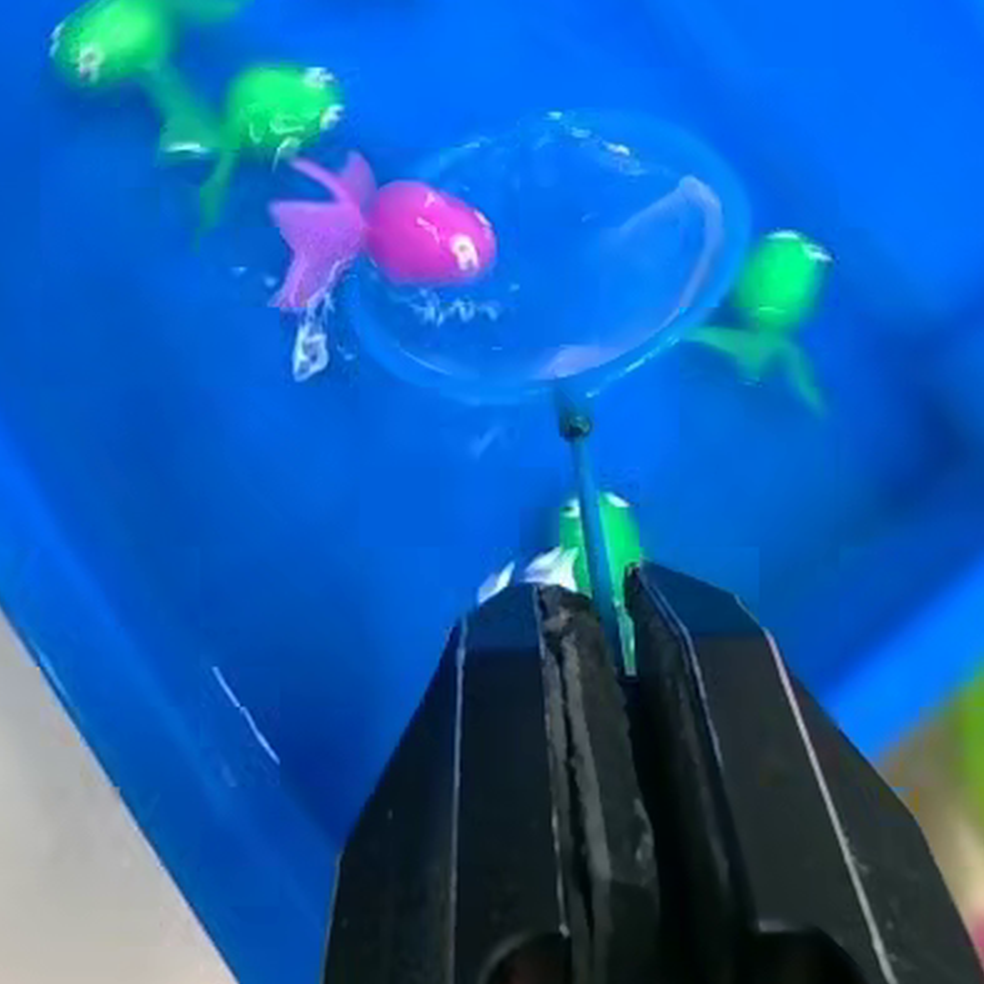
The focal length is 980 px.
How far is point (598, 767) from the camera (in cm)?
6.7
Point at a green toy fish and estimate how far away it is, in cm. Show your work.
Position in the image: (278, 106)
Edge pixels: (228, 100), (277, 160)
Span in the image = √((277 − 228)² + (160 − 100)²) = 77 px
Real span ≈ 1.4 cm
Depth = focal length × real span / span in the image = 980 × 1.4 / 77 = 17.8 cm
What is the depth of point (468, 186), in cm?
19.2
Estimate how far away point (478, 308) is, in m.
0.185
